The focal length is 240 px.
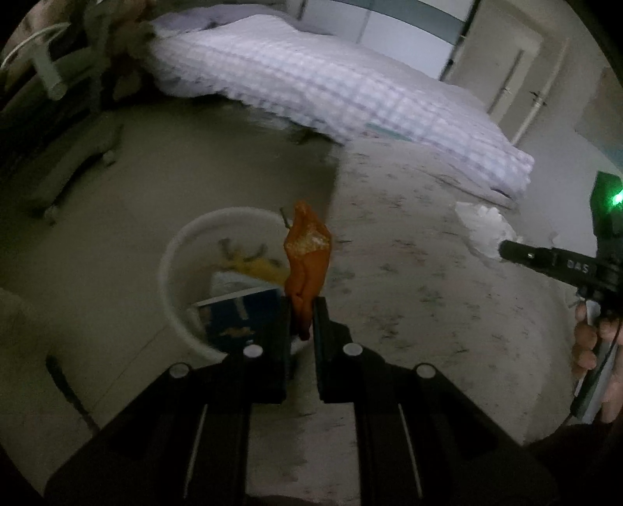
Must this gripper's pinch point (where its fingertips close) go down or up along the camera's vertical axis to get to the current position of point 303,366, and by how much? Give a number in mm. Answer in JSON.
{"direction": "down", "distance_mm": 83}

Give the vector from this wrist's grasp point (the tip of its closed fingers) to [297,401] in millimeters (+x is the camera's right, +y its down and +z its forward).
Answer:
(-5, 111, 60)

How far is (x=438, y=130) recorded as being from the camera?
0.44 metres

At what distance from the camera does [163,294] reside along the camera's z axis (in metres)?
0.20

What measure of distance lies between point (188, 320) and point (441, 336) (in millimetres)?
292

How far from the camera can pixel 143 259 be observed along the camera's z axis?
51.8cm

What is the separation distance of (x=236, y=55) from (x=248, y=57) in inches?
2.05

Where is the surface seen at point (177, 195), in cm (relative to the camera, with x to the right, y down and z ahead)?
(-38.4, -15.2, 65.4)

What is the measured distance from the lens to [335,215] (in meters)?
0.33

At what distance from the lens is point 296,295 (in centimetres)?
11.7

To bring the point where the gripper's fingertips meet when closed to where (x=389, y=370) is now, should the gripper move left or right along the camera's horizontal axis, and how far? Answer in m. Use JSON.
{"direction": "right", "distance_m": 0.028}

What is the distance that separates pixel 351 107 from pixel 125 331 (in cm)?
75.4

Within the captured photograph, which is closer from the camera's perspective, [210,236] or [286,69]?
[210,236]

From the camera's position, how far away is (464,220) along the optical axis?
0.19 metres

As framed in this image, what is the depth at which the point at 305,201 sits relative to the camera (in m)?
0.77

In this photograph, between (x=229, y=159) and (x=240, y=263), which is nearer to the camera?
(x=240, y=263)

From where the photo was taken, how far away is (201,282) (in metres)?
0.28

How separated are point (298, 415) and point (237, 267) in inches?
8.16

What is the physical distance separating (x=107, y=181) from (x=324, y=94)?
0.77m

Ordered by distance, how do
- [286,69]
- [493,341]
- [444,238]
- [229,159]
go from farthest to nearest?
[229,159], [286,69], [444,238], [493,341]

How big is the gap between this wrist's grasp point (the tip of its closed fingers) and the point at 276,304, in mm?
130

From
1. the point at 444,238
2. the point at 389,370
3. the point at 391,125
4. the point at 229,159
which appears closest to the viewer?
the point at 389,370

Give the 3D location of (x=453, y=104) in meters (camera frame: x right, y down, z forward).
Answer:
(0.565, -0.526, 0.648)

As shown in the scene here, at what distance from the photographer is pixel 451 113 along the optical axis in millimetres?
476

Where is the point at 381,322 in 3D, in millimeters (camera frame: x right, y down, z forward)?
(83, 82, 234)

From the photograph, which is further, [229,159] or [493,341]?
[229,159]
